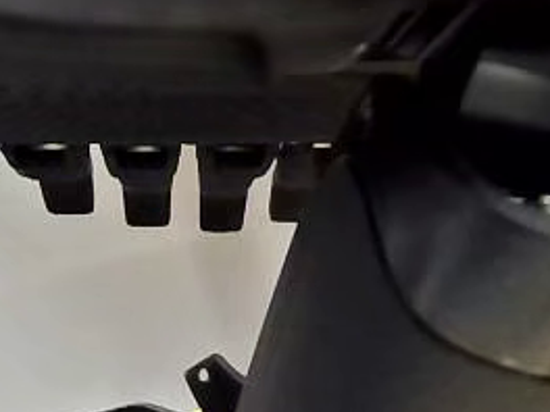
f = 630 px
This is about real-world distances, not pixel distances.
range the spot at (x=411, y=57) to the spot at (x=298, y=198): 7 cm
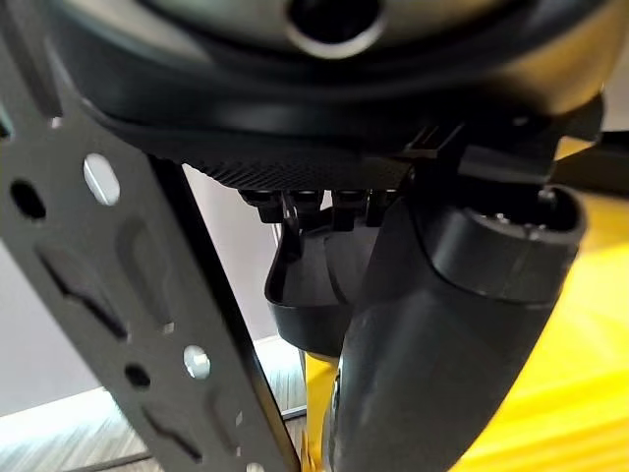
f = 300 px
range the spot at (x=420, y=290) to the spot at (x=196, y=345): 9 cm
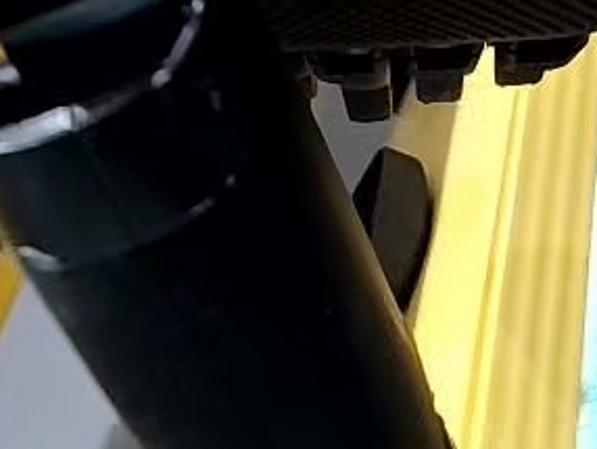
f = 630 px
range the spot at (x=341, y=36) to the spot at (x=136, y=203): 3 cm
